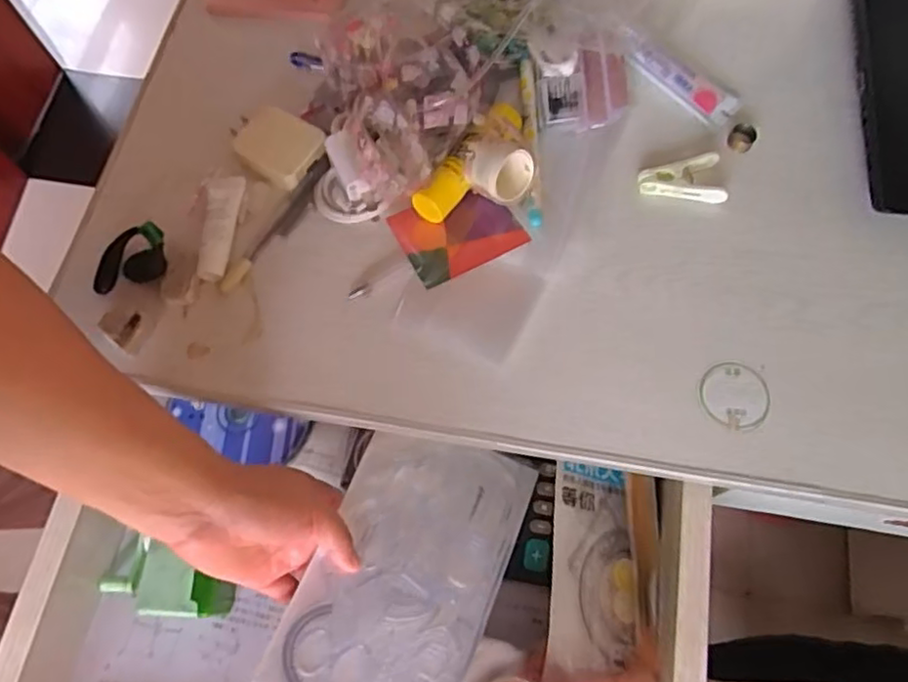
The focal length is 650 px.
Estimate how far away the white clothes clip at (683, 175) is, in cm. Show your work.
Edges: (636, 179), (720, 160)
Actual size ≈ 5.8 cm
Apparent size = √((720 − 636)² + (179 − 160)²) = 86 px
Distance = focal length × actual size ÷ apparent size = 650 × 5.8 ÷ 86 = 43.8 cm
